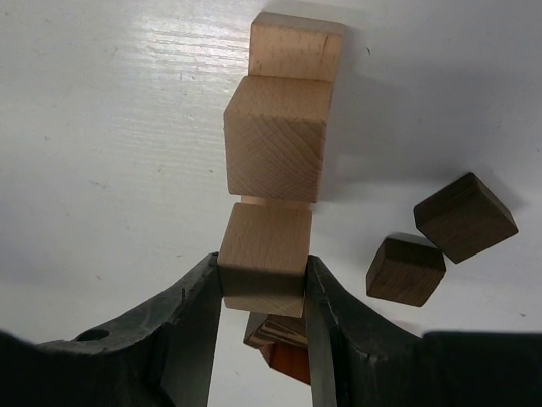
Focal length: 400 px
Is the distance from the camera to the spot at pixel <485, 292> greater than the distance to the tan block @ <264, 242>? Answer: Yes
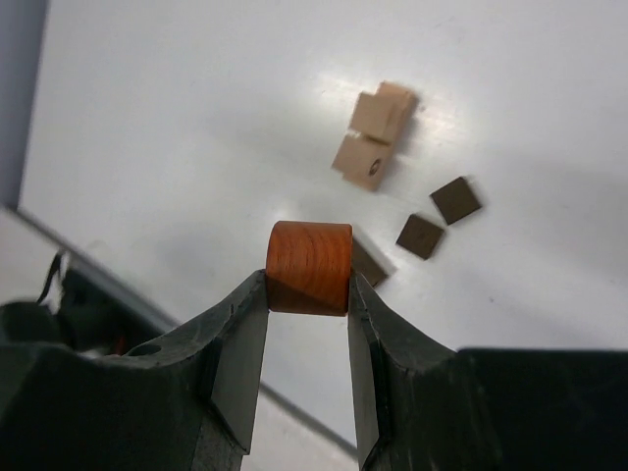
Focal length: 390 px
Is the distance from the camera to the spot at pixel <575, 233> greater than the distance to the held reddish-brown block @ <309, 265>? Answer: Yes
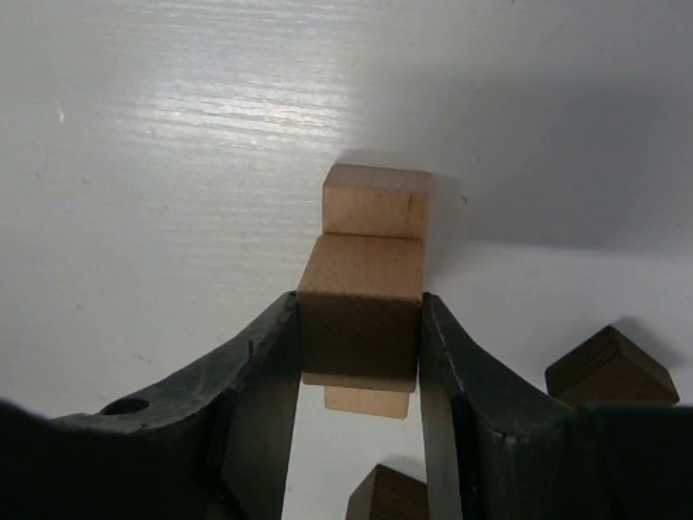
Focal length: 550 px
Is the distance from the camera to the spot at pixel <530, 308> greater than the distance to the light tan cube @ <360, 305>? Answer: Yes
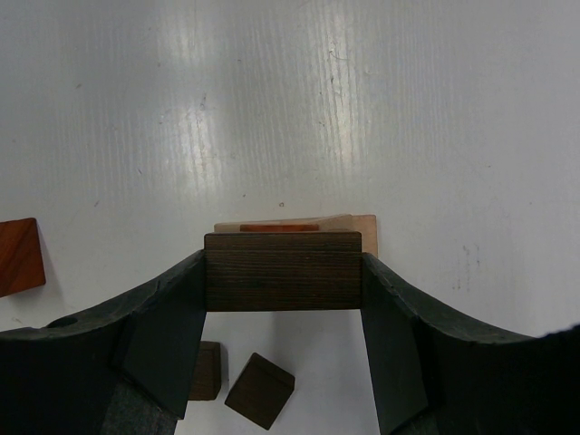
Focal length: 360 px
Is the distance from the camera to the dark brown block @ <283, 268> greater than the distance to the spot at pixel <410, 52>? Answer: No
